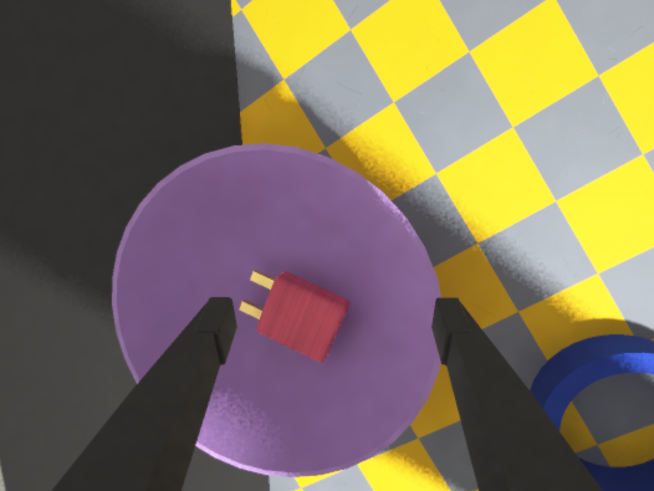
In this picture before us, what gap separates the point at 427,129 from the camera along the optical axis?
230mm

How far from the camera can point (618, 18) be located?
19.8 centimetres

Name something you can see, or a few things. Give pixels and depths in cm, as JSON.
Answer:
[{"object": "plug", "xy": [297, 313], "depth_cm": 24.2}, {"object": "bowl", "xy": [312, 243], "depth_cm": 25.4}]

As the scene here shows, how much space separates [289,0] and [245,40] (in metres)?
0.035

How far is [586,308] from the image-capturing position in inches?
9.01

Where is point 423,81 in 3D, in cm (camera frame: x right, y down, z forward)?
(5.6, -9.5, 22.6)

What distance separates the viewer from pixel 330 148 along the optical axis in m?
0.245

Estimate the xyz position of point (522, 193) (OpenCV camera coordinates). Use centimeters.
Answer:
(11.4, -3.0, 22.5)

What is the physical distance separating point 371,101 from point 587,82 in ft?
0.385

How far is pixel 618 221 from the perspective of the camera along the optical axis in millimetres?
216

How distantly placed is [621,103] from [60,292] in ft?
1.283

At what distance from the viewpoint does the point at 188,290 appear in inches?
10.32

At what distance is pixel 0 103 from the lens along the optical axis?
0.291 metres

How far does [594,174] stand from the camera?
0.215 metres
